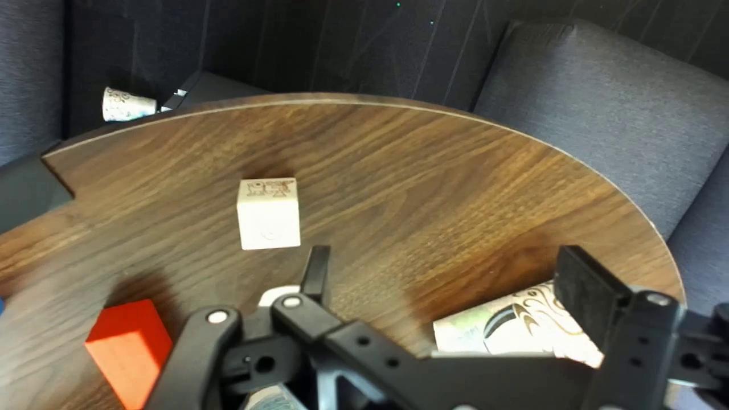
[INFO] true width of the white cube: 3.1 centimetres
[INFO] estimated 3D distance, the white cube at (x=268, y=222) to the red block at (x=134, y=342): 10.4 centimetres
